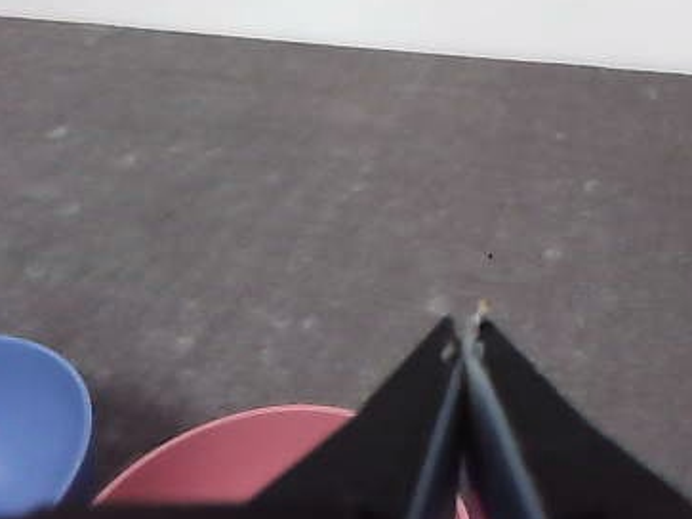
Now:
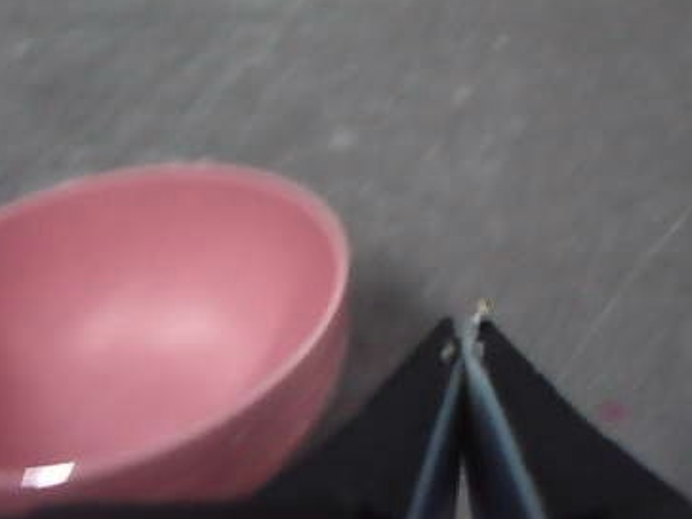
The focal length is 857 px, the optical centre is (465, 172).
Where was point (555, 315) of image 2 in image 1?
out of view
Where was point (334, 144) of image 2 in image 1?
[431, 309]
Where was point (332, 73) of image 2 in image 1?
[426, 216]
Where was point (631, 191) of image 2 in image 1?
out of view
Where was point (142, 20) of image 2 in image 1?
[241, 132]
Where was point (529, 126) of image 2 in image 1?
[620, 302]
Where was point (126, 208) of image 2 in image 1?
[260, 440]
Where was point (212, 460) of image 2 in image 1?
out of view
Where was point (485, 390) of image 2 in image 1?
on the gripper
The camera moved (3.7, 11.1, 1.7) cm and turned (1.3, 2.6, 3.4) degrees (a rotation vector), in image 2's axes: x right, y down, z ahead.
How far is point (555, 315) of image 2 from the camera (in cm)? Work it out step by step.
Match in image 1: out of view, so can't triangulate
Depth by eye ≈ 36.2 cm
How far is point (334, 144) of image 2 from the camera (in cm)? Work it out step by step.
Match in image 1: (431, 309)
Lens distortion: small
Without the rotation = (431, 309) rotated by (-1.3, -2.6, -3.4) degrees = (401, 332)
Shift in y = 332 - 144 = 188 px
Pixels from centre = 332 - 172 = 160 px
Depth = (focal length * move down - pixels from centre * move ahead) / shift = (857 * 11.1 - 160 * 1.7) / 188 = (9512.7 - 272) / 188 = 9240.7 / 188 = 49.2 cm
